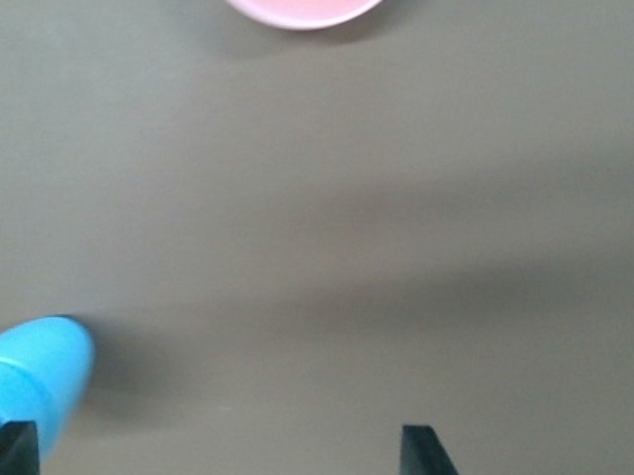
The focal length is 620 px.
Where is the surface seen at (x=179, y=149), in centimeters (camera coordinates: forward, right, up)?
(42.8, -9.8, 6.3)

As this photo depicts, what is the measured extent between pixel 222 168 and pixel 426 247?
0.512 ft

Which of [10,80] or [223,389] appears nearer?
[10,80]

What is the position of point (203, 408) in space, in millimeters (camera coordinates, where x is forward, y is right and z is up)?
(472, -88, -131)

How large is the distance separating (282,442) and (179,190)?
8.23 inches

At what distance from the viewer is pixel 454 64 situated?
423 mm

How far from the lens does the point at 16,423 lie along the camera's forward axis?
0.463 ft

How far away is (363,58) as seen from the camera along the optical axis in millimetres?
419

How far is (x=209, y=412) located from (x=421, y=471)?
0.366 metres

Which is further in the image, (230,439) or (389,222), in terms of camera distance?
(230,439)

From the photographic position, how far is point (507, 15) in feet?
1.368

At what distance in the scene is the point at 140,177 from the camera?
1.415ft

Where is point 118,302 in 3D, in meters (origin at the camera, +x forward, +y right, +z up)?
(0.451, -0.148, -0.048)

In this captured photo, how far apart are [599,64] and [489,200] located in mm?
115

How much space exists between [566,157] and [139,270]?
31.3 centimetres

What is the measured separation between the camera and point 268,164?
0.433 m

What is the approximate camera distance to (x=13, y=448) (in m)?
0.131

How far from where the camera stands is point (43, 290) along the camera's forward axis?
447 mm

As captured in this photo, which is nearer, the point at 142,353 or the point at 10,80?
the point at 10,80

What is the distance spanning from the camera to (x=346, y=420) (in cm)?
47.7

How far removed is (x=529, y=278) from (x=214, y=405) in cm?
25.2
